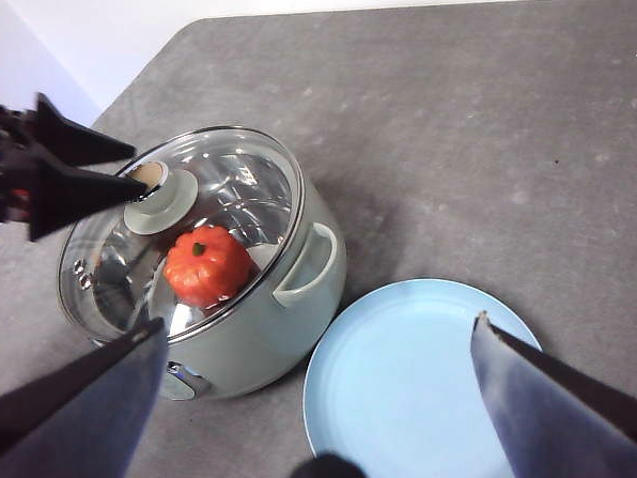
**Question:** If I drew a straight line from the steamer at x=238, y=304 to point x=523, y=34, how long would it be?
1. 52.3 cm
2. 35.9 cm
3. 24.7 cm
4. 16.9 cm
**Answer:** 1

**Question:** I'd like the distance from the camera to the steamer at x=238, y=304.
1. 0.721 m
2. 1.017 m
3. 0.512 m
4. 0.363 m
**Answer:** 4

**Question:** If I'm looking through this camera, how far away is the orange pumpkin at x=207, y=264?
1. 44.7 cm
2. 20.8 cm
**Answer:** 1

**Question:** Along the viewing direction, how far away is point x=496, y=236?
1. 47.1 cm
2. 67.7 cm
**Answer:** 1

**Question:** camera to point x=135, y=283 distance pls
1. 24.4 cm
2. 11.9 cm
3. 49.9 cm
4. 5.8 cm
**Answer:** 3

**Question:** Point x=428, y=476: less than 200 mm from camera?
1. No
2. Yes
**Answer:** 1

